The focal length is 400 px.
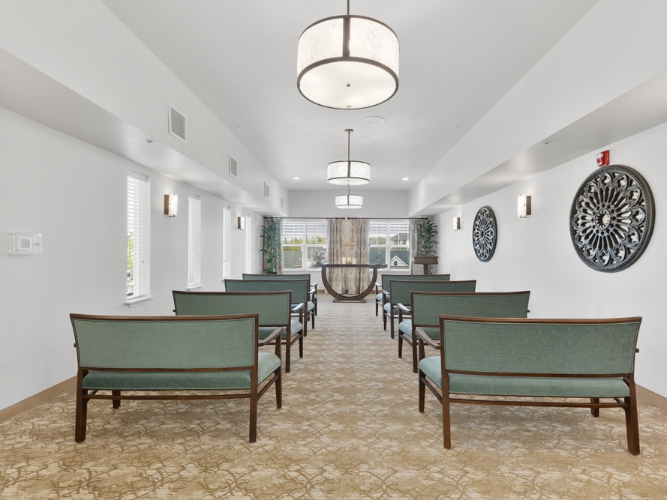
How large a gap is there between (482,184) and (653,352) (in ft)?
9.87

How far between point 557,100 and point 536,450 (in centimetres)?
249

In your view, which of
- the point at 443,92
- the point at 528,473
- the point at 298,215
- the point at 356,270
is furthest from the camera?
the point at 298,215

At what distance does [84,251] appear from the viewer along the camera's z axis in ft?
11.9

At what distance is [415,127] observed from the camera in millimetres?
5164

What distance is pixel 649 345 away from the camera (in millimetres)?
3022

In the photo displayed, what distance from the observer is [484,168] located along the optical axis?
471cm

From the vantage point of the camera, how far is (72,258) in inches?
137

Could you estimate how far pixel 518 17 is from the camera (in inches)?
107

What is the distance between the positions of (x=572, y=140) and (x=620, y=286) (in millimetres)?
1294

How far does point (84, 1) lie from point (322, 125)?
9.83 ft

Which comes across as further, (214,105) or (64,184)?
(214,105)

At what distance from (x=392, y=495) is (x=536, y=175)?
13.8 feet

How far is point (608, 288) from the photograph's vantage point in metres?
3.46

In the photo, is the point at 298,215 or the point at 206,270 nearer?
the point at 206,270

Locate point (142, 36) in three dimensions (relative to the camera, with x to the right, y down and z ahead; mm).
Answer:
(-1432, -1604, 3086)

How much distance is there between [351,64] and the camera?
2146 mm

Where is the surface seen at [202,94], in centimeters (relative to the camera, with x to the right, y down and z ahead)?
(-134, -159, 419)

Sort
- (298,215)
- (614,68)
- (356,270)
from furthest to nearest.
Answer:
(298,215)
(356,270)
(614,68)

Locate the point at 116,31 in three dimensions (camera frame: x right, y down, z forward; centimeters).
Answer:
(-150, -152, 285)

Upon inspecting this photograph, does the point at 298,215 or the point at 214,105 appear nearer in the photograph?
the point at 214,105

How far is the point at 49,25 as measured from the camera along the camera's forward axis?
228 centimetres

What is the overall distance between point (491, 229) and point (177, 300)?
4.77m
